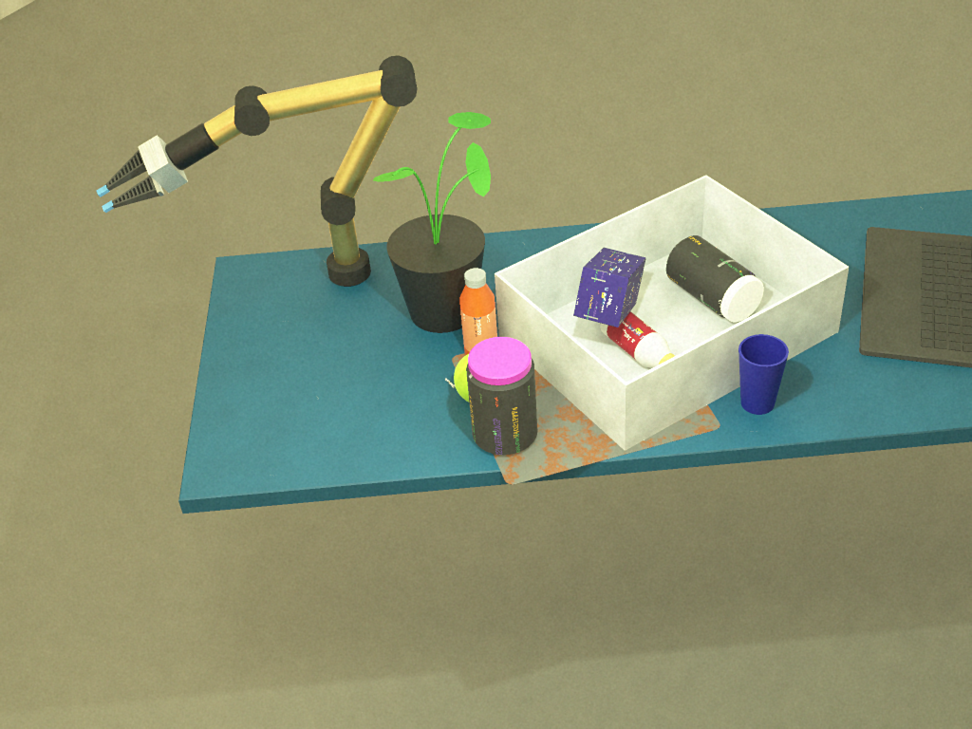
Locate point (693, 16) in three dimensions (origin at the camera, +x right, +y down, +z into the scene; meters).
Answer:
(0.672, -1.127, 4.121)

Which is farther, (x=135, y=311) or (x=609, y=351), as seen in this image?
(x=135, y=311)

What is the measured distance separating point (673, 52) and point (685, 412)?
2451 millimetres

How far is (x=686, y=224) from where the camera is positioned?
6.606 feet

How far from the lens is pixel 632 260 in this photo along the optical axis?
1.830 m

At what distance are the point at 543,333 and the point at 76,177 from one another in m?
2.287

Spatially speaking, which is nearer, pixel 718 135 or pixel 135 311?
pixel 135 311

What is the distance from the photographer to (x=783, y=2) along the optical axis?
13.634 ft

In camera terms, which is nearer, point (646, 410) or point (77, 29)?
point (646, 410)

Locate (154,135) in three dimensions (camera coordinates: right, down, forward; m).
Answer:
(-0.984, -0.680, 3.774)

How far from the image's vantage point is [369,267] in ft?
6.663

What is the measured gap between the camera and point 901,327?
6.068ft

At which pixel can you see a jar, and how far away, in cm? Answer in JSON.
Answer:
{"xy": [502, 395], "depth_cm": 164.3}

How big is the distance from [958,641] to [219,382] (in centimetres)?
138.9

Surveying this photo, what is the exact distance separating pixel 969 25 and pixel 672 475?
216.8cm

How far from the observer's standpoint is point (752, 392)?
1.723m

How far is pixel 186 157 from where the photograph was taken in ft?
6.129

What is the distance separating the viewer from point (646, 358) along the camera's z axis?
1.802m

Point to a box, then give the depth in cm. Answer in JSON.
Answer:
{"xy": [609, 287], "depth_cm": 175.6}
